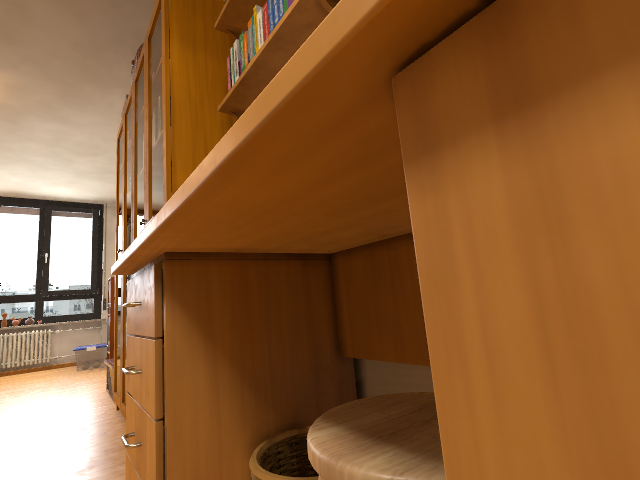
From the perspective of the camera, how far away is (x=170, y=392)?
0.740 m

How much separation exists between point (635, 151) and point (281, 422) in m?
0.915

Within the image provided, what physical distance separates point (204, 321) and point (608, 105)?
81.1 centimetres

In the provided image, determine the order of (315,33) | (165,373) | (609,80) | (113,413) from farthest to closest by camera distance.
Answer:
1. (113,413)
2. (165,373)
3. (315,33)
4. (609,80)

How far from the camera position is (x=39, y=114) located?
3181 mm

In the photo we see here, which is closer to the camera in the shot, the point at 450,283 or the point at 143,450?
the point at 450,283

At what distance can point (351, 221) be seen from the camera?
2.129 ft

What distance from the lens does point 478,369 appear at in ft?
0.548

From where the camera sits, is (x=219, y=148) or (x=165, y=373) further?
(x=165, y=373)

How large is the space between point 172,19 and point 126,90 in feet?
6.065

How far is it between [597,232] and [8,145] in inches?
196.26

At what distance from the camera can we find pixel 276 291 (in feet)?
3.058

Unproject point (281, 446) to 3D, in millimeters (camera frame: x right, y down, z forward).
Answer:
(-94, 506, 859)

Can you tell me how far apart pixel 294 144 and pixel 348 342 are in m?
0.775

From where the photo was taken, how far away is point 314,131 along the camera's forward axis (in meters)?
0.294

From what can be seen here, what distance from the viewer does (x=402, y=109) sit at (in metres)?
0.210

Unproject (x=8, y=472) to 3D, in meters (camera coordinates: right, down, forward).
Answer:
(-1.354, 1.011, 1.522)

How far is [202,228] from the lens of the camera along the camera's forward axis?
1.970 ft

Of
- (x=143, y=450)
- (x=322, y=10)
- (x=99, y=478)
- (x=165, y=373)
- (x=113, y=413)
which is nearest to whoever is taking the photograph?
(x=165, y=373)

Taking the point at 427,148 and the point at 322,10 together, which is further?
the point at 322,10

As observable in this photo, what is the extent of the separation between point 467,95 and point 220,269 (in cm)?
76.2

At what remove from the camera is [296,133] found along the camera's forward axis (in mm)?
294

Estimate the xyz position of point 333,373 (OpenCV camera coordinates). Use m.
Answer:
(0.038, 0.377, 0.988)
